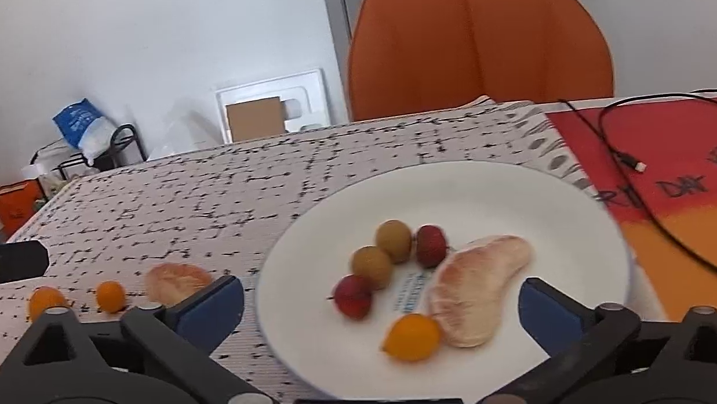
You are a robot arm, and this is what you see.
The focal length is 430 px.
* **distance camera to the white plate:** 283 mm.
* **width of the single plated kumquat:** 27 mm.
* **the red-and-orange mat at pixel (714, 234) camera depth:** 244 mm.
* **the orange chair observed depth:** 752 mm.
